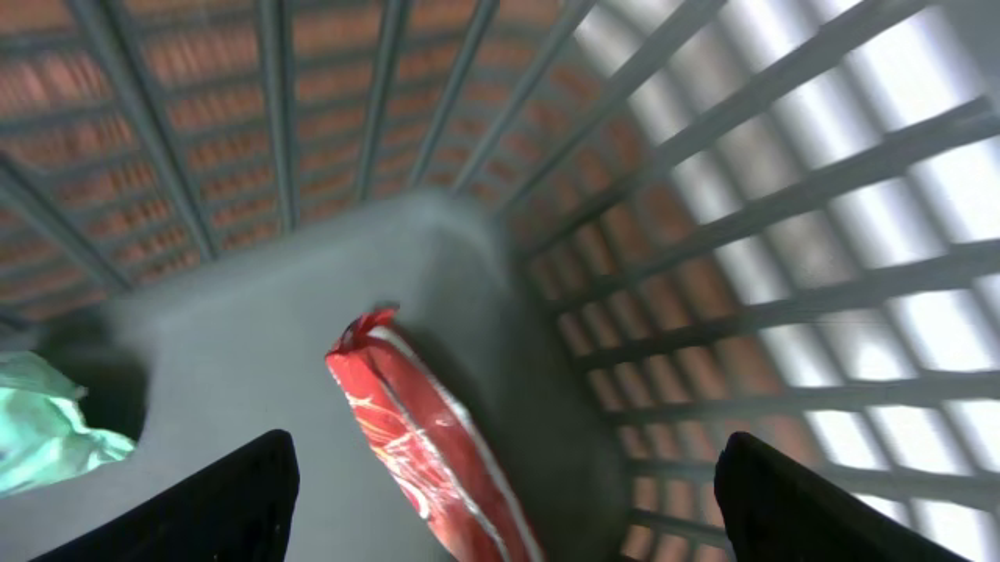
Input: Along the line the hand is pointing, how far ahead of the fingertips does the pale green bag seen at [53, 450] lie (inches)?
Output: 2.5in
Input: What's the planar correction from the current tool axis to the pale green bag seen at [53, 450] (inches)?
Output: left 6.4in and down 2.4in
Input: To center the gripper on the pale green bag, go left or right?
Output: left
